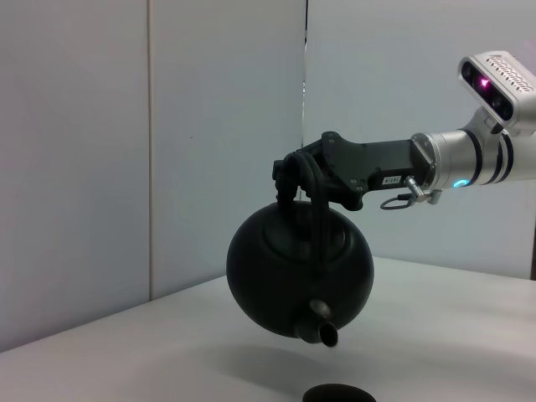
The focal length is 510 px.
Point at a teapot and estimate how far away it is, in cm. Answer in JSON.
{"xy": [297, 268], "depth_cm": 39.1}
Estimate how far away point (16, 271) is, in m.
0.504
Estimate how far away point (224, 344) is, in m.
0.521
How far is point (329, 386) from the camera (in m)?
0.374
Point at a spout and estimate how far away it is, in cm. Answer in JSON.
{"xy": [322, 331], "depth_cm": 36.8}
